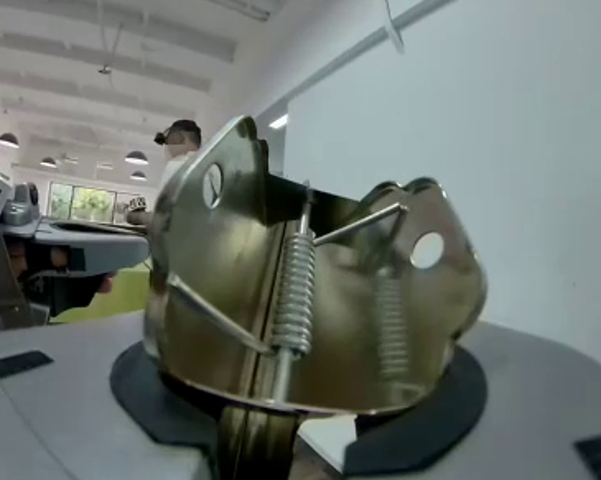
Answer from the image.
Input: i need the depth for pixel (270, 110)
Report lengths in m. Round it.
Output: 1.91 meters or so.
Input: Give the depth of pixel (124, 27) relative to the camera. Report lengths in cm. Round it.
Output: Somewhere near 198 centimeters.
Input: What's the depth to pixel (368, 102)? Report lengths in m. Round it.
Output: Around 1.08 meters.
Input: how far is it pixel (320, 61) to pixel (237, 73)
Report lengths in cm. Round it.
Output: 193 centimeters
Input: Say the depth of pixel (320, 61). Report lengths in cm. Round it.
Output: Around 128 centimeters.
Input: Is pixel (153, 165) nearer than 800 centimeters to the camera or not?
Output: yes
